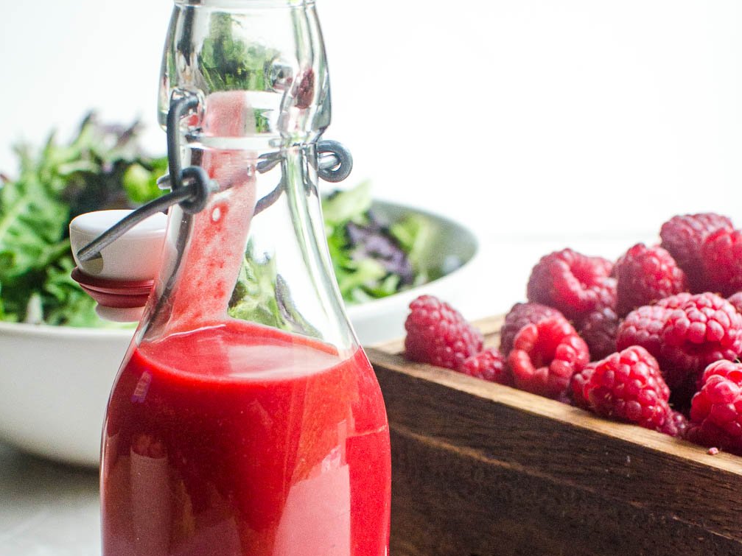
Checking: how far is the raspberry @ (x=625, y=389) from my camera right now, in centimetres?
48.8cm.
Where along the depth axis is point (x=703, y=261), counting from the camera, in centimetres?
53.9cm.
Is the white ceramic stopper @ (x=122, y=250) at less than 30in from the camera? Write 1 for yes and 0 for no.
1
